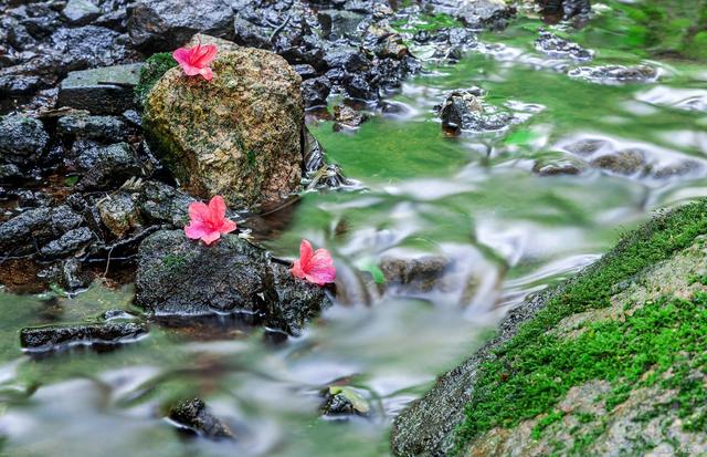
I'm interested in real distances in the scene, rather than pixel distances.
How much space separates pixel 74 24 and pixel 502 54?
215 inches

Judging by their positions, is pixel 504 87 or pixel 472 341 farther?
pixel 504 87

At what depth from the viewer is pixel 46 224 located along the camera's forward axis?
5.04 m

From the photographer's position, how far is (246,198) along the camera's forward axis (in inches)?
219

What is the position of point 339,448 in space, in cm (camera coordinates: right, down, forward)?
(-6, 102, 331)

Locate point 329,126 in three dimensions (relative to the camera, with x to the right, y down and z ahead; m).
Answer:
(-0.24, -1.02, 7.18)

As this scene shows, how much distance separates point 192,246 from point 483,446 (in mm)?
2641

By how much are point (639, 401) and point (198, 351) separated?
2679mm

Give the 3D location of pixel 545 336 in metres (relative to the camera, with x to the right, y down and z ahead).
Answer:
(0.74, 0.42, 2.77)

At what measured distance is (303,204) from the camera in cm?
573

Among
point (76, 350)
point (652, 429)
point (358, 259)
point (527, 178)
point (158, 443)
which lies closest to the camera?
point (652, 429)

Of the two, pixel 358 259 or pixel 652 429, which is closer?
pixel 652 429

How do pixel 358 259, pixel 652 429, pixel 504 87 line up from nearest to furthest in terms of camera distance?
pixel 652 429, pixel 358 259, pixel 504 87

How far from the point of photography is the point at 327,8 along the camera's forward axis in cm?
1075

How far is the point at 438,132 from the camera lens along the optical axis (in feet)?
23.4

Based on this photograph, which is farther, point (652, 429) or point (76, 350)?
point (76, 350)

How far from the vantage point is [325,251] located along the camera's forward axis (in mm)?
4543

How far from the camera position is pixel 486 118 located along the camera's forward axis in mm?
7234

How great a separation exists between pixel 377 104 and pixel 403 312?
3.74 metres

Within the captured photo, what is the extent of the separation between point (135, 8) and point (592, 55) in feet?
18.5

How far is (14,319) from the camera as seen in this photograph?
4348 millimetres

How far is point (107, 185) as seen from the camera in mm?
5598

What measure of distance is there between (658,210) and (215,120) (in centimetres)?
354
